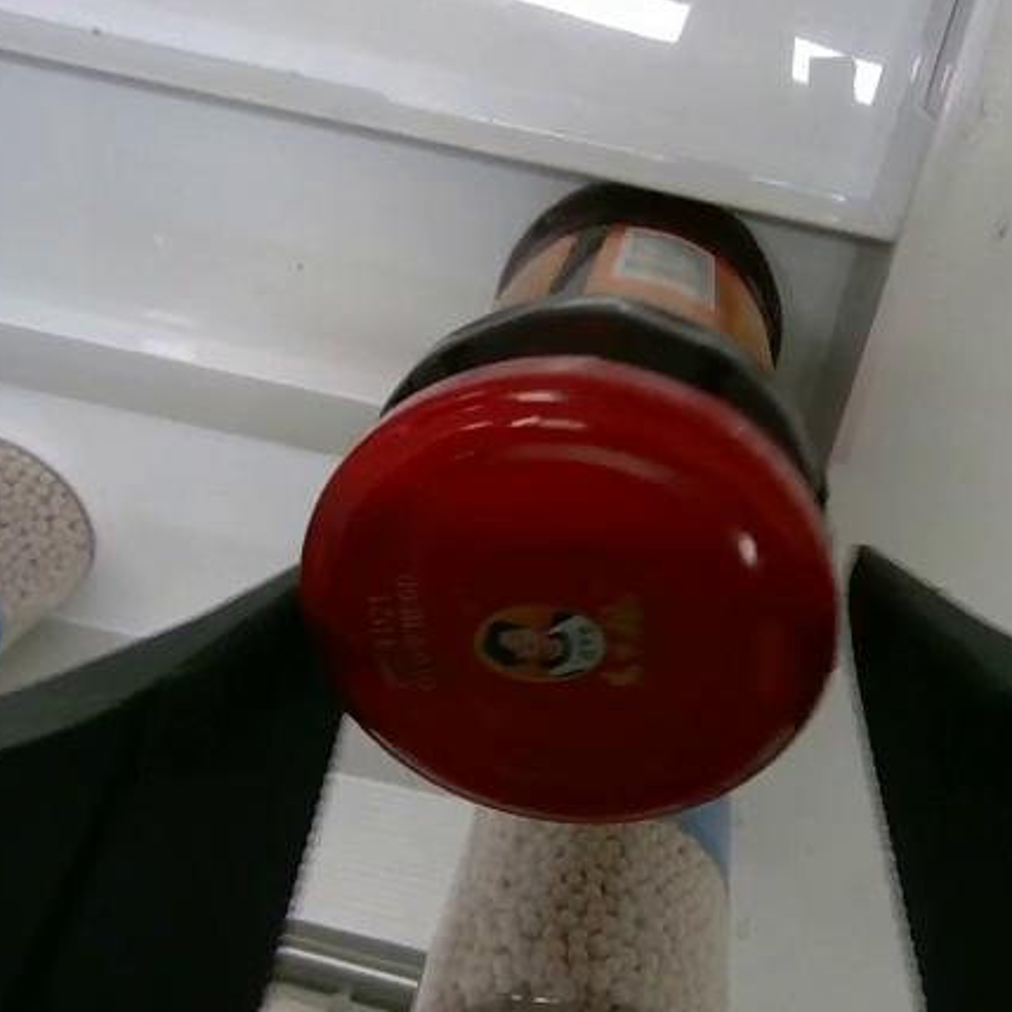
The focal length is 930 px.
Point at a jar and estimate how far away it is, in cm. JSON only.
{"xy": [567, 918], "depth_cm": 16.8}
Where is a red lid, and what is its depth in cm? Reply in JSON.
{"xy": [574, 588], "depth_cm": 10.7}
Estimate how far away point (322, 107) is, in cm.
21.5
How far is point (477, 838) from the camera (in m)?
0.20
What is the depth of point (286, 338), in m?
0.24
